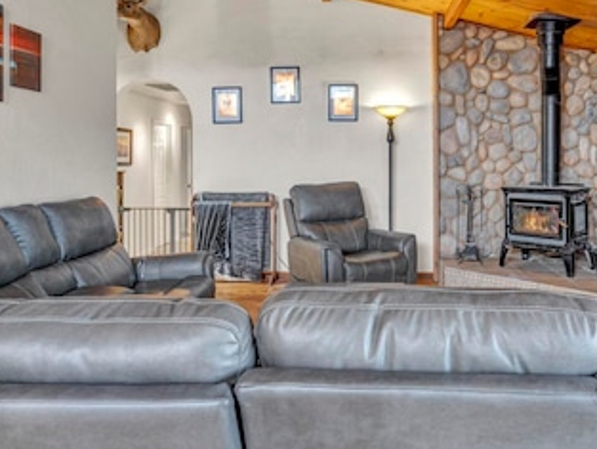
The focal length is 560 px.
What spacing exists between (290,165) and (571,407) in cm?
503

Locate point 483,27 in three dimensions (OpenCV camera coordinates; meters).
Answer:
(1.88, -1.99, 5.37)

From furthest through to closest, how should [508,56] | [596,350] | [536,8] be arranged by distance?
[508,56]
[536,8]
[596,350]

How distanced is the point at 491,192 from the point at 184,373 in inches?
193

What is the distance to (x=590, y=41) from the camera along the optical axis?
15.8ft

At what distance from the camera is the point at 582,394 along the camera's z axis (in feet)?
3.53

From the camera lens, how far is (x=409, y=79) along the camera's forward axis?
5.65m

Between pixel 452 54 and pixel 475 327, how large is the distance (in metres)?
4.85

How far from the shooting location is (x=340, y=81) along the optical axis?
578 centimetres

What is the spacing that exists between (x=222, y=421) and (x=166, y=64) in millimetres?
5519

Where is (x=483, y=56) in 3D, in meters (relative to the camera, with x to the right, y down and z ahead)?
(1.88, -1.70, 5.40)

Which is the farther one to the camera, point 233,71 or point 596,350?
point 233,71

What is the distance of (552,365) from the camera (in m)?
1.15

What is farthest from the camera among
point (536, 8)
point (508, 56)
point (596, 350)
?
point (508, 56)

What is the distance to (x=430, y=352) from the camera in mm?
1180

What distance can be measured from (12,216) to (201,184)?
299 centimetres

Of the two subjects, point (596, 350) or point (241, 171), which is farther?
point (241, 171)

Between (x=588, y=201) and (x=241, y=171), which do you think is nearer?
(x=588, y=201)

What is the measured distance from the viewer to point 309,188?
5198mm

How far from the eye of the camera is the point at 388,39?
565cm

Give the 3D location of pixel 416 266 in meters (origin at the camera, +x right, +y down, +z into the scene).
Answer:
(1.13, 0.38, 5.32)

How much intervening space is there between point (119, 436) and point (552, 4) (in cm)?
442

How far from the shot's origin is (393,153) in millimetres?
5775
